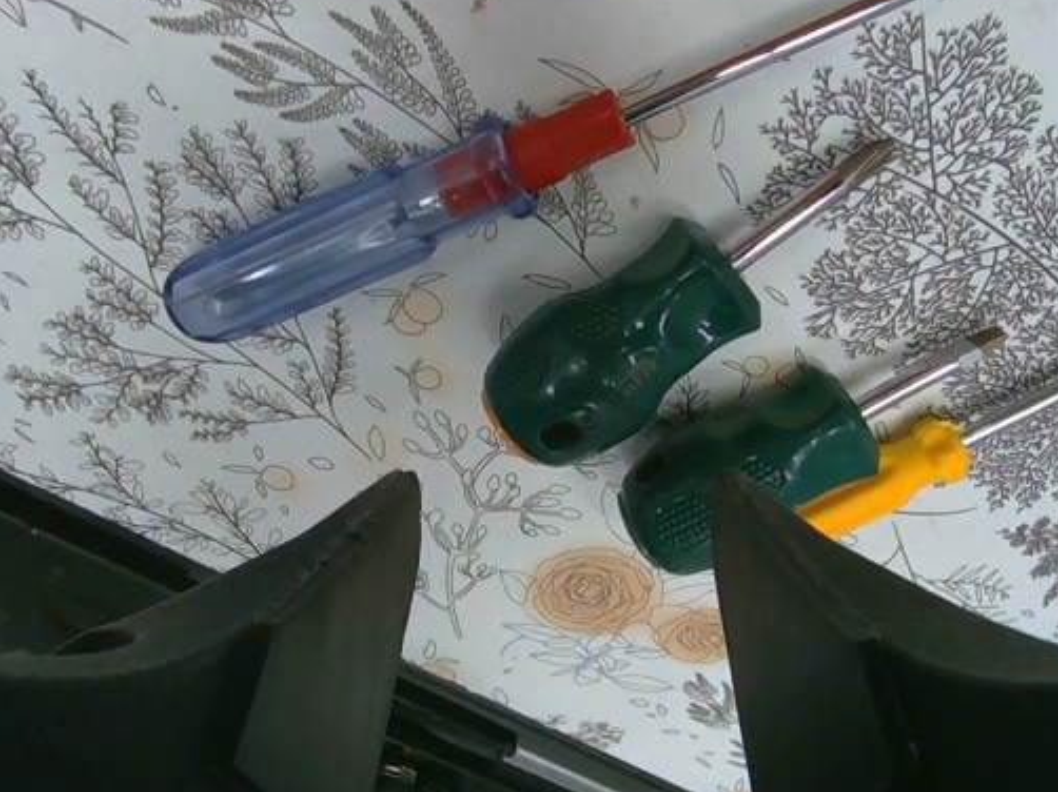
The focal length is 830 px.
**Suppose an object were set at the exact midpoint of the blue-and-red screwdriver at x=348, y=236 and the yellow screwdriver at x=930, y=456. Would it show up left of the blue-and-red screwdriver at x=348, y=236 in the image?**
No

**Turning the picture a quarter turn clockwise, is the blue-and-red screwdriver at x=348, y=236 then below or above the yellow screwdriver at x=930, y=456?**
Above

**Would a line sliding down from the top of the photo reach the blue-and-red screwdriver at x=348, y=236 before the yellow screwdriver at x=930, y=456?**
Yes

